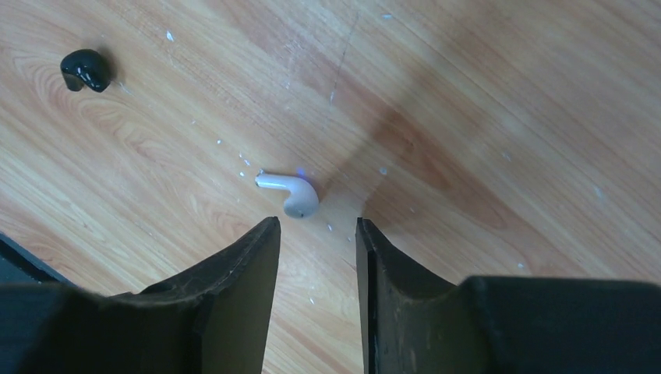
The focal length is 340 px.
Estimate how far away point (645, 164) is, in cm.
10.7
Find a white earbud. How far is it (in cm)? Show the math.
Position in the image: (302, 202)
Edges: (273, 175), (313, 213)
Apparent size = √((313 − 273)² + (213 − 175)²) = 55 px
True size ≈ 2.5 cm
Depth = focal length × true size ÷ apparent size = 340 × 2.5 ÷ 55 = 15.5 cm
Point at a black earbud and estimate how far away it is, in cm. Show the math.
Position in the image: (86, 69)
Edges: (85, 84), (87, 49)
Apparent size = √((87 − 85)² + (84 − 49)²) = 35 px
True size ≈ 1.5 cm
Depth = focal length × true size ÷ apparent size = 340 × 1.5 ÷ 35 = 14.6 cm
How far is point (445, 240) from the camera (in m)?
0.143
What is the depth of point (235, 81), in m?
0.138
